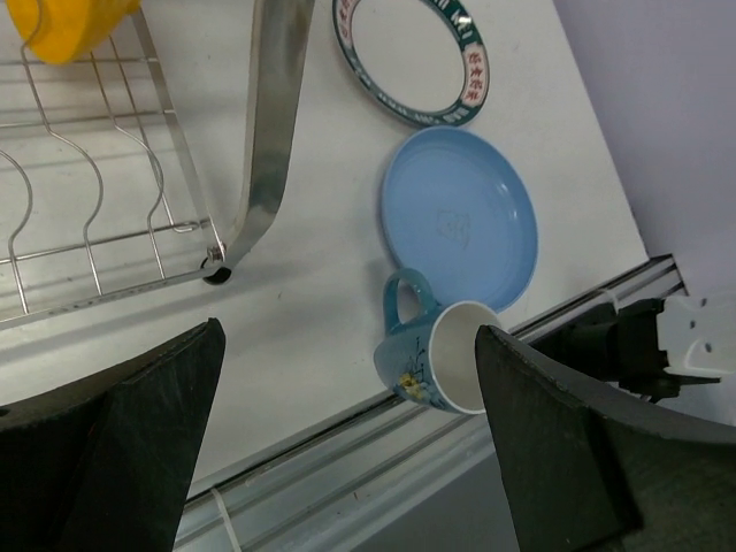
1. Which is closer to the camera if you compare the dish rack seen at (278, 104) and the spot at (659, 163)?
the dish rack seen at (278, 104)
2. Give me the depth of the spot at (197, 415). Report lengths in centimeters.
12.7 centimeters
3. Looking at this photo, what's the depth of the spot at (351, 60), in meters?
0.437 meters
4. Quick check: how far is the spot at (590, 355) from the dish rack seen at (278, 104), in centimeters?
42.0 centimeters
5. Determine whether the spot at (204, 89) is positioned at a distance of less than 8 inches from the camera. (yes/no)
no
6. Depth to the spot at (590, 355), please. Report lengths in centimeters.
46.9 centimeters
